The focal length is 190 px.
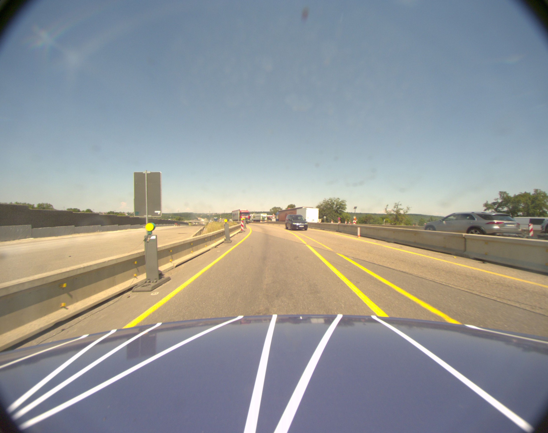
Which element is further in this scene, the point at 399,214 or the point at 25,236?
the point at 399,214

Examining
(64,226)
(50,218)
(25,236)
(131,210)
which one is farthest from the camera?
(64,226)

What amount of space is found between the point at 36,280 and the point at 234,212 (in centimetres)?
5609

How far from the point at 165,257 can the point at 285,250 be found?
16.5ft

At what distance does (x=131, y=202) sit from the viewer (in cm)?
853

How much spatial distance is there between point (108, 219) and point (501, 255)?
7045cm

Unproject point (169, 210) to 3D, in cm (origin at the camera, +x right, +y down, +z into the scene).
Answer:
(-536, -43, 979)

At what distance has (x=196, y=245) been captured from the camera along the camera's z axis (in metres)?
7.99

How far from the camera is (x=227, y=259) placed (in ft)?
25.1

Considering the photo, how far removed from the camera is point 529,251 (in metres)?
4.89

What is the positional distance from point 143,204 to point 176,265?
13.2ft

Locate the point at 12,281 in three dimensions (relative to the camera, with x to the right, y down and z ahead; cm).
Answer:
(-1023, 243, 749)

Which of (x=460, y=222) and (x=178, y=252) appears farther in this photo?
(x=460, y=222)

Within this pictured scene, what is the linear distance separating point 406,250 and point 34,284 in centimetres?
1477

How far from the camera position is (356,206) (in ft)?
105

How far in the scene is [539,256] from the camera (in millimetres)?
4687

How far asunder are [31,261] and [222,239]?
10926mm

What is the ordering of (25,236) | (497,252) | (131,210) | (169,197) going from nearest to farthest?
(497,252) < (131,210) < (169,197) < (25,236)

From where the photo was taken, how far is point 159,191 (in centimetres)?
855

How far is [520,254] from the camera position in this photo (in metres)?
5.05

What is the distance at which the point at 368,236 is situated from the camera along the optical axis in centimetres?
1293

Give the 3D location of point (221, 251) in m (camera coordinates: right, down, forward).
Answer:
(-2.67, 1.65, 9.52)
